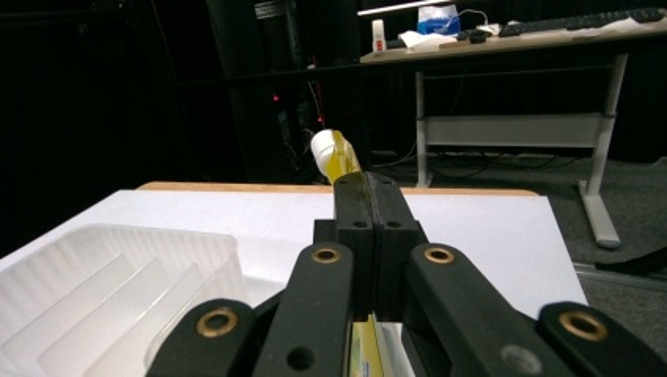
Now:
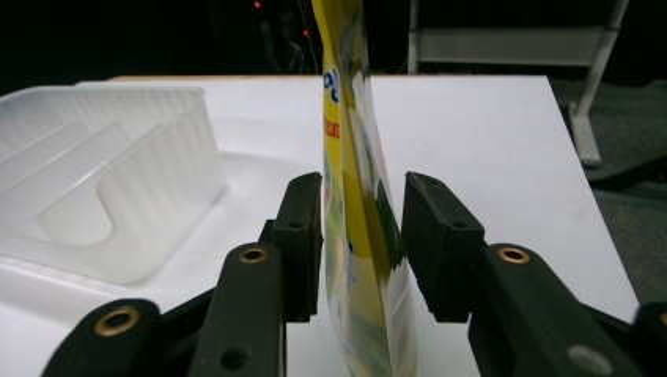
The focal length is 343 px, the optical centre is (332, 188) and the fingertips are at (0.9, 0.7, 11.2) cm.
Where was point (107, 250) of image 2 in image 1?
out of view
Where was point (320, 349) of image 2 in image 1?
out of view
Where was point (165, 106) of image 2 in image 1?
[202, 249]
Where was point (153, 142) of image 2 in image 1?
[190, 286]
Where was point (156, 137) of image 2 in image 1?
[193, 281]
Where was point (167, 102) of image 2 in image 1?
[203, 247]
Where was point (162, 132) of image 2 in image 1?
[198, 276]
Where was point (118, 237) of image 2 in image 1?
out of view
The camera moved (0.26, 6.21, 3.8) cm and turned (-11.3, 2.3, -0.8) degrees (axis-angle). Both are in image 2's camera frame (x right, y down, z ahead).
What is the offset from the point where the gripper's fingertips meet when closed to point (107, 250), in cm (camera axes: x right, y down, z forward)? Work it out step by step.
Same point in image 1: out of view, so can't triangulate
Estimated depth ~ 21.0 cm
Right of the camera ~ -13.9 cm
Down from the camera ~ 3.9 cm
From the fingertips = (right, down, depth) - fingertips = (-13.9, 3.9, 21.0) - (0.9, 0.7, 11.2) = (-14.8, 3.2, 9.8) cm
Between the fingers? no
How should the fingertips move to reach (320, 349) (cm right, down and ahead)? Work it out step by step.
Same point in image 1: out of view, so can't triangulate
Estimated depth ~ 19.1 cm
Right of the camera = (x - centre x) * depth / focal length = (320 - 332) * 19.1 / 343 = -0.7 cm
Down from the camera = (y - centre y) * depth / focal length = (349 - 188) * 19.1 / 343 = 9.0 cm
From the fingertips = (right, down, depth) - fingertips = (-0.7, 9.0, 19.1) - (0.9, 0.7, 11.2) = (-1.6, 8.3, 7.9) cm
Between the fingers? no
